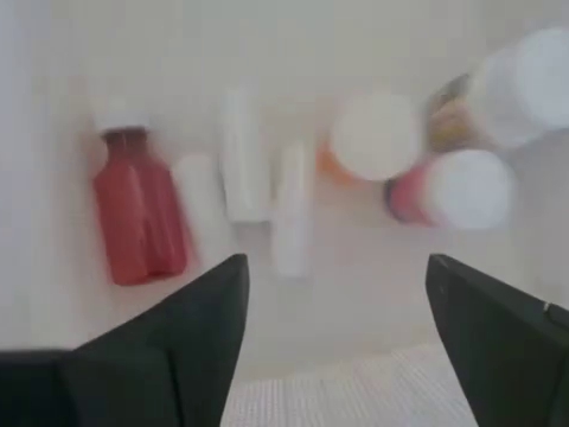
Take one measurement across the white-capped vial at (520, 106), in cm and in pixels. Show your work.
Physical size ~ 5.1 cm
Edges: (500, 52), (534, 140)
Size in the image = sqrt((534 - 500)**2 + (140 - 52)**2) = 94 px
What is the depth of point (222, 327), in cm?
8.3
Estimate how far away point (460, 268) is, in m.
0.09
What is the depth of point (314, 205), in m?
0.26
